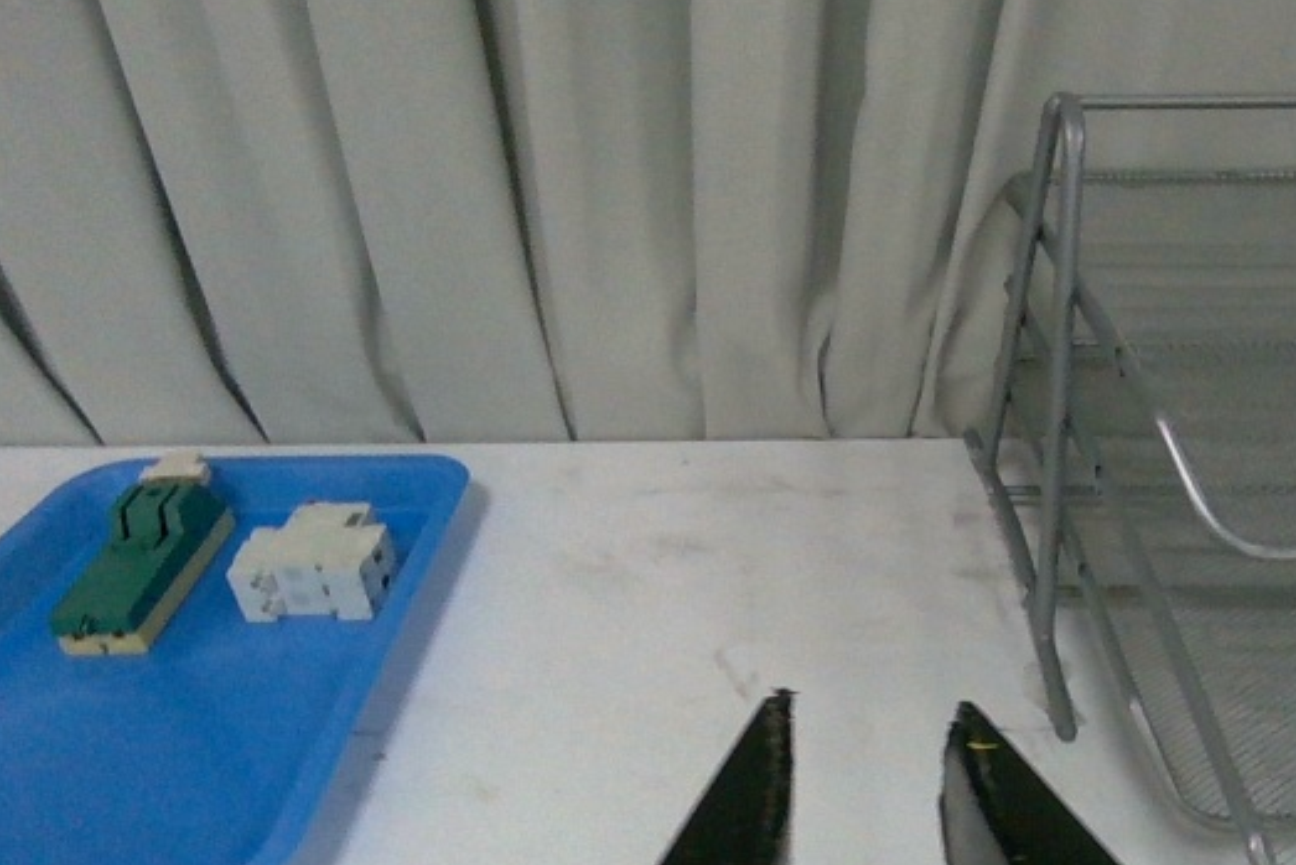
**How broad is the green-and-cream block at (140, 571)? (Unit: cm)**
Just about 5.4 centimeters.

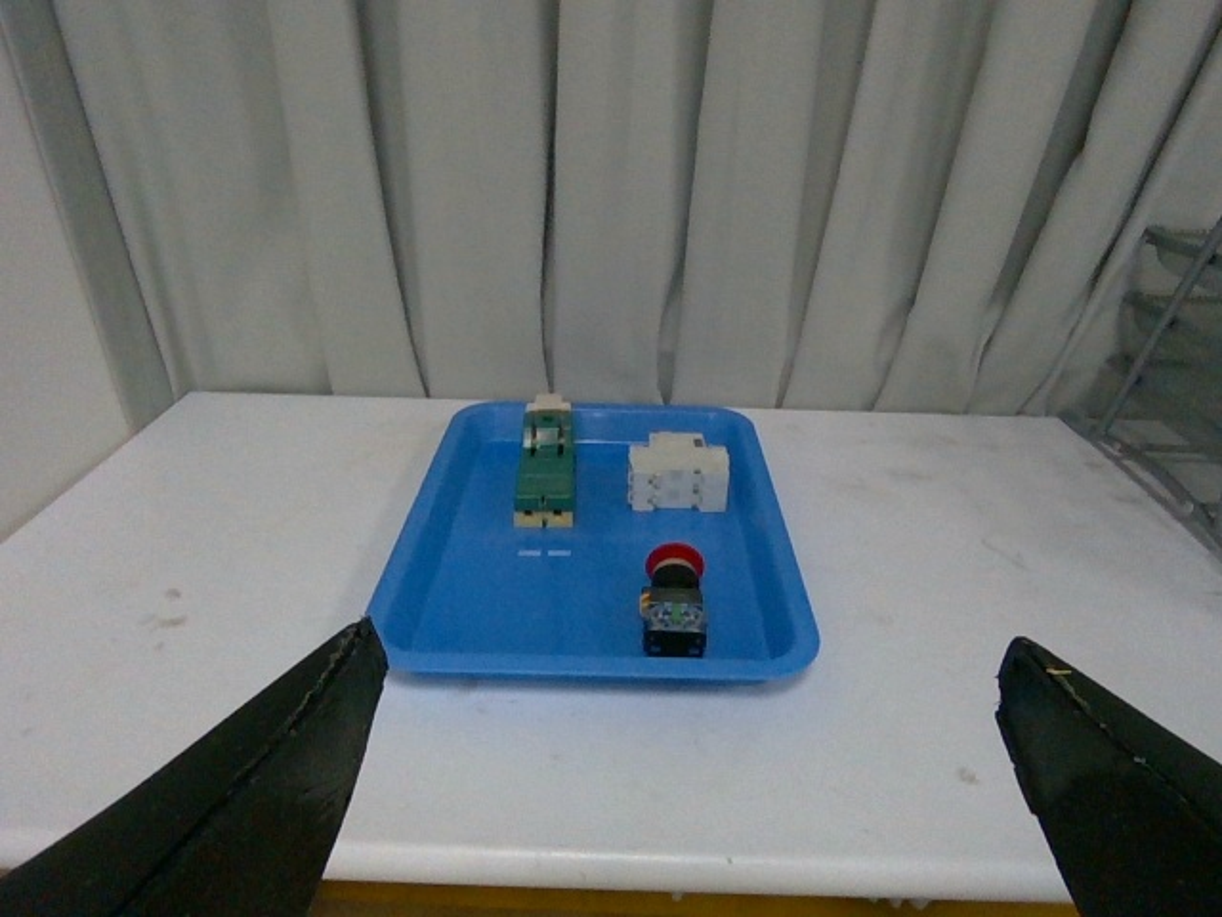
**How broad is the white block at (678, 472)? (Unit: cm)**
Just about 7.5 centimeters.

